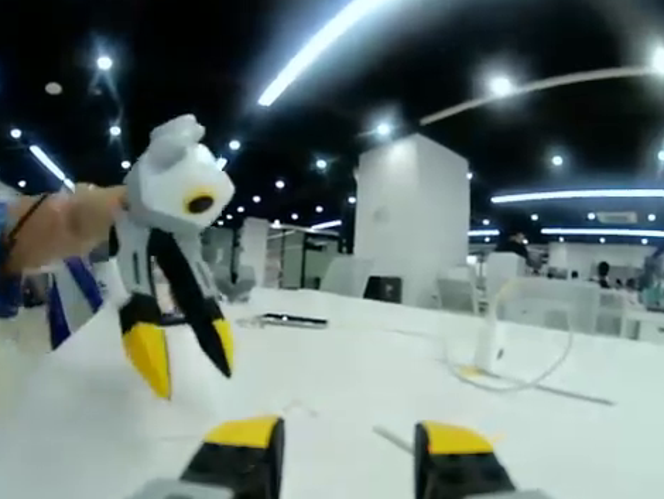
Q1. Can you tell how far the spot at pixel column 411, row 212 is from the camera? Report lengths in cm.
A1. 291.3 centimetres.

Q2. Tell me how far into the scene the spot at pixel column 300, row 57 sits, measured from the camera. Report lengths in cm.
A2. 194.0 centimetres.

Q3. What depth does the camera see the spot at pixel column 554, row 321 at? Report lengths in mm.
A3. 808 millimetres.

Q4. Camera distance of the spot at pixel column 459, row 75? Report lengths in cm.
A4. 220.9 centimetres.

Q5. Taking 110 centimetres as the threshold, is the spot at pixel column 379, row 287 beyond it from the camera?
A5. Yep.

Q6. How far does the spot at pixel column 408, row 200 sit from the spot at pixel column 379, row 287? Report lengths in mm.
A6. 982 millimetres.

